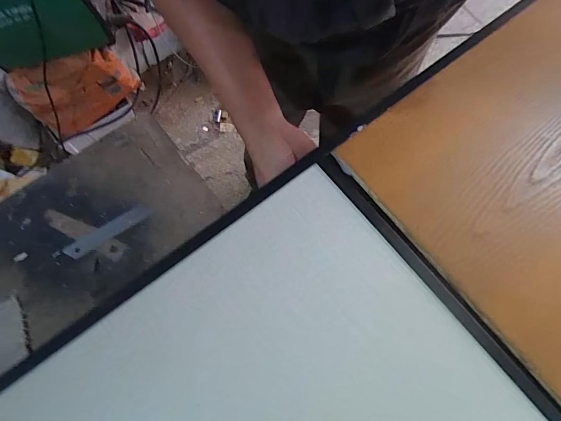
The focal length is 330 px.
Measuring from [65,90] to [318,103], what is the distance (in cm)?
83.4

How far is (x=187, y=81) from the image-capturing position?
4.638 feet

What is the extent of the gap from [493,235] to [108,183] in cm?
37.6

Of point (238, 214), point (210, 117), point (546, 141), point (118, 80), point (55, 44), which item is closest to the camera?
point (238, 214)

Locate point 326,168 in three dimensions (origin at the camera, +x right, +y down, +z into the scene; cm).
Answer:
(3.4, -3.3, 26.0)

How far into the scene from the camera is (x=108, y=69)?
1.066 m

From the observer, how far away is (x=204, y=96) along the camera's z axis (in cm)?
141.0

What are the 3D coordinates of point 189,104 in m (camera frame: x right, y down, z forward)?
(-0.395, -0.454, 1.386)

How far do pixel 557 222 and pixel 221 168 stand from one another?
3.771ft

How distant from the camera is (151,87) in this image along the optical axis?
1.356 metres

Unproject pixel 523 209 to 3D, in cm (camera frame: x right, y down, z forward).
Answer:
(18.4, -0.1, 26.7)

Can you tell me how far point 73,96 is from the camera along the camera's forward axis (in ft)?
3.307

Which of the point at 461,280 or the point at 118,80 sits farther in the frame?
the point at 118,80

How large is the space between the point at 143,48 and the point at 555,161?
1.416m

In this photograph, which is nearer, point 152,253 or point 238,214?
point 238,214

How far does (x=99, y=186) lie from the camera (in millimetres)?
363

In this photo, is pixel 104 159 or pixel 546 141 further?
pixel 104 159

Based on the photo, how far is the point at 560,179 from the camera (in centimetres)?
27.8

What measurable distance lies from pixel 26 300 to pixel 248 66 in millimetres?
350

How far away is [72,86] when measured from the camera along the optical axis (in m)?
1.004

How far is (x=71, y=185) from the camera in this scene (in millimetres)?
363

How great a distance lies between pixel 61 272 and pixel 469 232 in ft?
1.286

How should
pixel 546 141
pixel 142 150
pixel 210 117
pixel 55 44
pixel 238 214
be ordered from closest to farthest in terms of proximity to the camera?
1. pixel 238 214
2. pixel 546 141
3. pixel 142 150
4. pixel 55 44
5. pixel 210 117
